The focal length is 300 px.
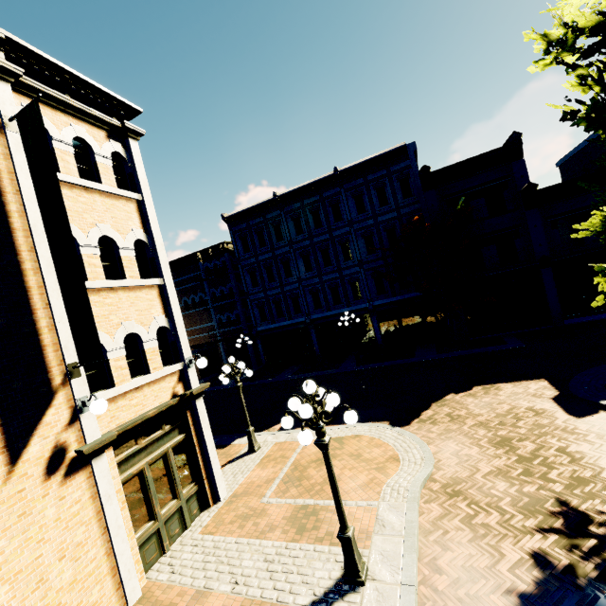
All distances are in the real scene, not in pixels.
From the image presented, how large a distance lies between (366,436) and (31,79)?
44.2ft

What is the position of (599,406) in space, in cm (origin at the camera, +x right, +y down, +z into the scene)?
(895, 313, 914)

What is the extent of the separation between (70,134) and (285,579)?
10873 mm

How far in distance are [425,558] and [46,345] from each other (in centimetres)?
831

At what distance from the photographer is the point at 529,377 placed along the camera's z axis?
12.3 meters

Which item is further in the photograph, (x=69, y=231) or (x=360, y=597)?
(x=69, y=231)

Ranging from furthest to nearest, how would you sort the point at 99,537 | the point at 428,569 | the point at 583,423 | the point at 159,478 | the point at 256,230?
the point at 256,230
the point at 583,423
the point at 159,478
the point at 99,537
the point at 428,569

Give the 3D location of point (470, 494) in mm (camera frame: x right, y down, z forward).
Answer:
(3859, 4427, 6996)

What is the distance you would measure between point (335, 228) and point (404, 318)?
27.1 feet

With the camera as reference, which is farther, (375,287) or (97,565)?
(375,287)

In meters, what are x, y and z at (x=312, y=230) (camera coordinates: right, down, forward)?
(0.77, -5.58, 23.34)

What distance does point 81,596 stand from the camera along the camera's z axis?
18.0 feet

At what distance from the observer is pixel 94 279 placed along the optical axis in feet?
23.2

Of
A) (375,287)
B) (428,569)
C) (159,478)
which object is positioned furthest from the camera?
(375,287)

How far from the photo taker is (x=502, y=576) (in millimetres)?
5082

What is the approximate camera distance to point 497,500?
6.65m

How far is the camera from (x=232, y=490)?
932 centimetres

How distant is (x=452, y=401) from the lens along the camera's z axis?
11867mm

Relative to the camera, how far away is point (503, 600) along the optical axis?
15.5 feet

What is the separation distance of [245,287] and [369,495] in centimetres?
2040

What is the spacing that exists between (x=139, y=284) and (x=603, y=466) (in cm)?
1197

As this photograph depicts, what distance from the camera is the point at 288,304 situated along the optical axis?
24.7 m

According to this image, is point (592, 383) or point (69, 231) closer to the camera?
point (69, 231)
